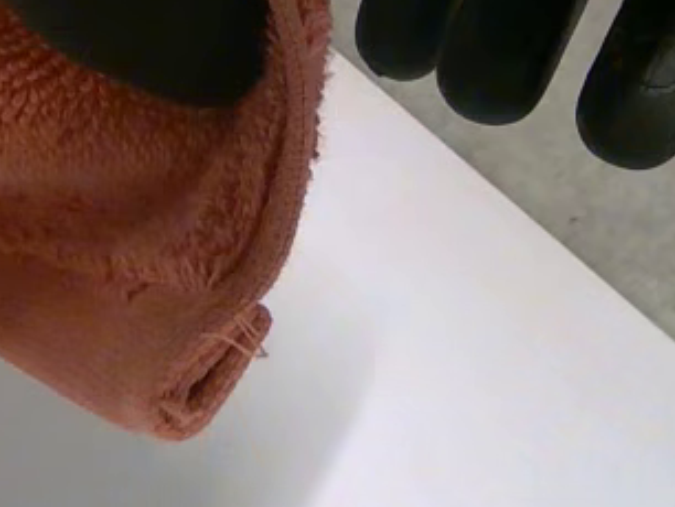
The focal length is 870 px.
the surface at (398,311) depth from viewpoint	39.2 cm
the surface at (413,428)/the surface at (459,292) closer to camera	the surface at (413,428)
camera range to the surface at (272,501)	26.0 cm
estimated depth of the surface at (422,428)	33.3 cm
